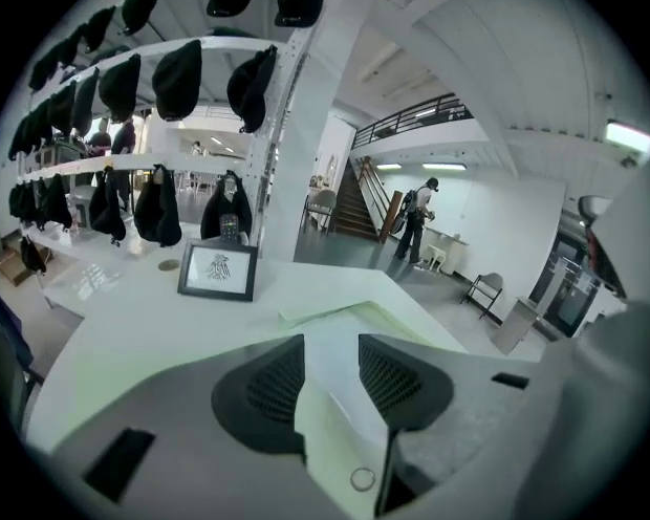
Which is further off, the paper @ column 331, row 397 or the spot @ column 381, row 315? spot @ column 381, row 315
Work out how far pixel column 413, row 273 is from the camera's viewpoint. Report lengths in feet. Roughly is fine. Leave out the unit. 7
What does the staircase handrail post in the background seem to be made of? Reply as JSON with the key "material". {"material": "wood"}
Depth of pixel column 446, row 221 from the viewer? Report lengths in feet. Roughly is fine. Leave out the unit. 10
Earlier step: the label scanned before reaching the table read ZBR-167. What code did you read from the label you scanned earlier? ZBR-167
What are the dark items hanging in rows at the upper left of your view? They are black caps hanging on a white rack.
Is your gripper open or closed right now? Open, with a gap
